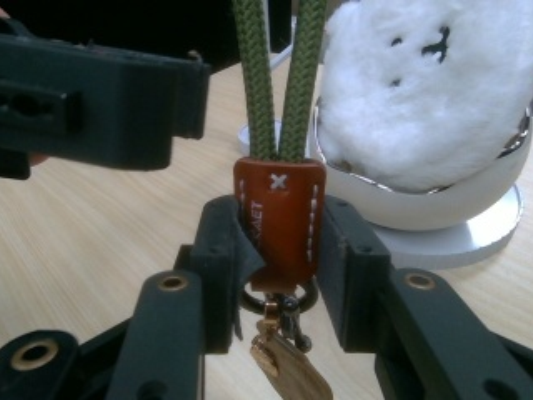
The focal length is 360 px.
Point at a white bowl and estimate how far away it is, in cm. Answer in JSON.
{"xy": [438, 209], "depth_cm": 20.8}
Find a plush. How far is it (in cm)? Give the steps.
Position in the image: (435, 62)
Endpoints: (320, 95), (532, 95)
Apparent size = 532 − 320 = 212 px
Actual size ≈ 11.8 cm
Depth = focal length × actual size / apparent size = 360 × 11.8 / 212 = 20.0 cm
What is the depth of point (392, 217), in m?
0.222
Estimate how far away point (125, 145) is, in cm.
7.6
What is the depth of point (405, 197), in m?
0.206
